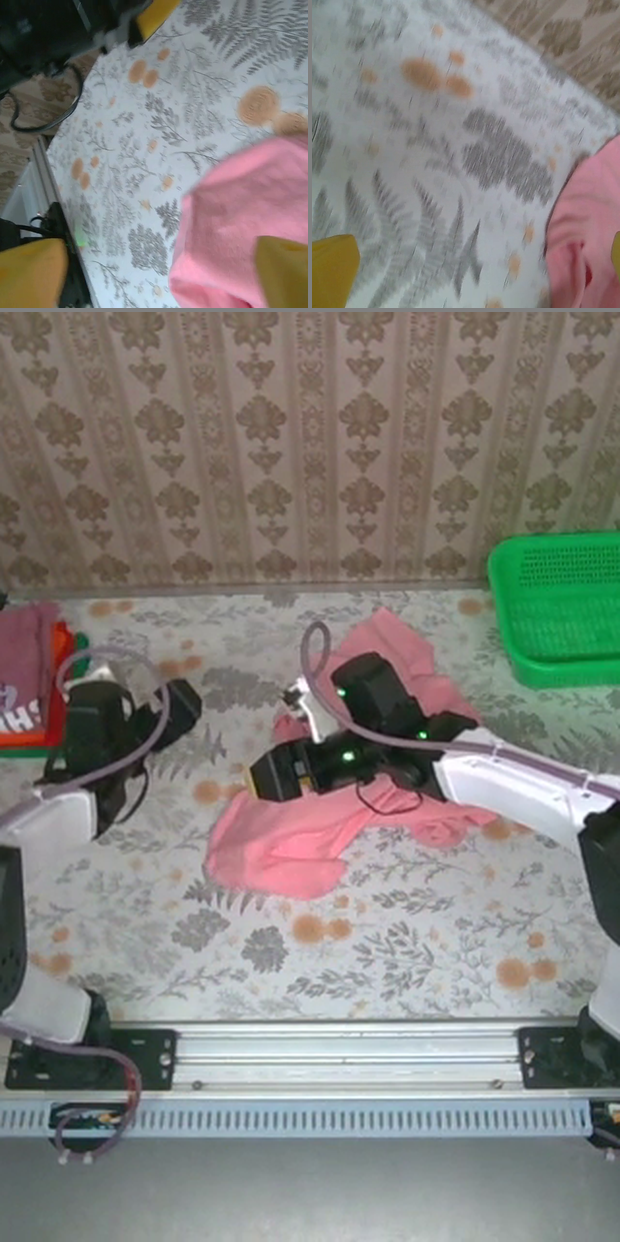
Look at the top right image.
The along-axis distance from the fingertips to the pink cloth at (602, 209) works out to 19 centimeters.
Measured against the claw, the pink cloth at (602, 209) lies right.
